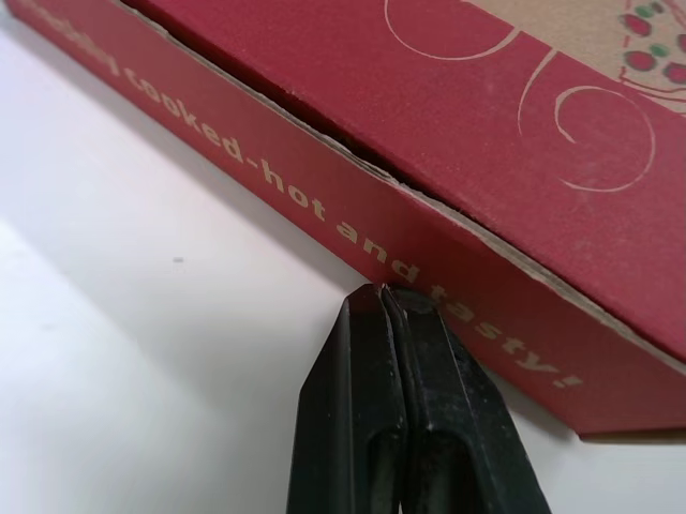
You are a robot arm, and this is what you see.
**Question:** Please report the distance between the lens and the point at (59, 291). Give it in cm. Return JSON.
**Answer:** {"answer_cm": 10.8}

**Question:** is the camera less than 8.8cm away from the point at (611, 262)
Return JSON.
**Answer:** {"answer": true}

**Question:** Need depth of the point at (479, 231) from the camera. Give it in cm. Return JSON.
**Answer:** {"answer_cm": 6.6}

